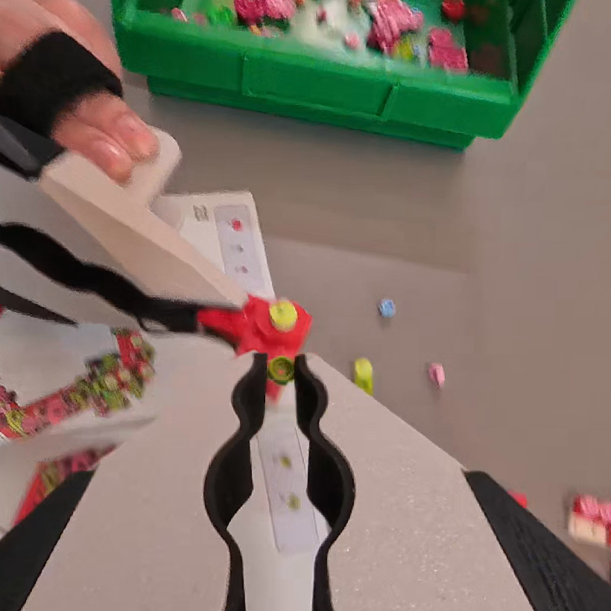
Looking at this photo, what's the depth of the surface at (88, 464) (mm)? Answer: I'd estimate 227 millimeters.
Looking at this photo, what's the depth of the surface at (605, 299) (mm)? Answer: I'd estimate 327 millimeters.
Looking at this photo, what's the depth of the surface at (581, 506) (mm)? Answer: I'd estimate 246 millimeters.
